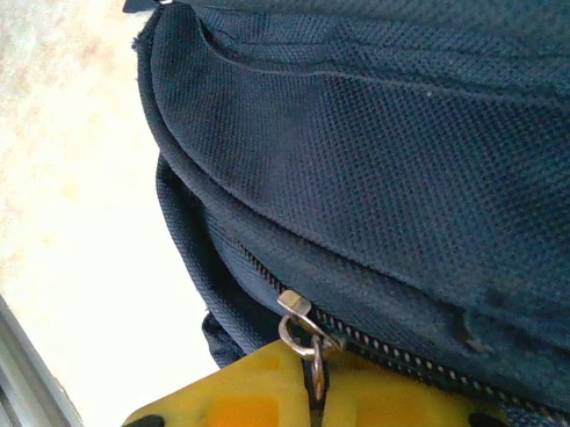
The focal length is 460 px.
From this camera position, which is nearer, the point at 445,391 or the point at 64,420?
the point at 445,391

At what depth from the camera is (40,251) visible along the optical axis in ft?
1.093

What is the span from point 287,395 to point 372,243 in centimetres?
2.6

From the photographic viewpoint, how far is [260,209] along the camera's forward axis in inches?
3.30

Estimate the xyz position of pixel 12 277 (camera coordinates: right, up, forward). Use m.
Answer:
(-0.202, -0.047, 0.347)

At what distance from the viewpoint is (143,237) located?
0.272 metres

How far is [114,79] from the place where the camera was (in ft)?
1.056

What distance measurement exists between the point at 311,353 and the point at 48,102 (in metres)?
0.366

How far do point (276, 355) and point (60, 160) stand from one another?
12.26 inches

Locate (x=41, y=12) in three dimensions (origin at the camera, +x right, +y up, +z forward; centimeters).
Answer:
(-22.1, 18.3, 41.3)

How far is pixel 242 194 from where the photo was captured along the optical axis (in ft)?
0.287

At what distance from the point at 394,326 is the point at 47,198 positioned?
334 mm

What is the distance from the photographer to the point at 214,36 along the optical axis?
0.365 feet

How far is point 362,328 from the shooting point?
7.5cm

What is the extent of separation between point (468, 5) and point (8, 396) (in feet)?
1.213

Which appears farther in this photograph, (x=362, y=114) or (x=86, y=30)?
(x=86, y=30)

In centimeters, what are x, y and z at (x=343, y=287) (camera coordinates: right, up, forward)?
(0.9, -1.1, 7.2)

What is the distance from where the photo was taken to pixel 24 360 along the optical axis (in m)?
0.321

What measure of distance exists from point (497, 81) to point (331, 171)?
0.094ft

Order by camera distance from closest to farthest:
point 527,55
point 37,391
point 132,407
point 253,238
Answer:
1. point 527,55
2. point 253,238
3. point 132,407
4. point 37,391

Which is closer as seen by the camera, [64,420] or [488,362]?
[488,362]

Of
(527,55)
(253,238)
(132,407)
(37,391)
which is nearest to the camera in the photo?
(527,55)

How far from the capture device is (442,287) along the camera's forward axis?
62 millimetres
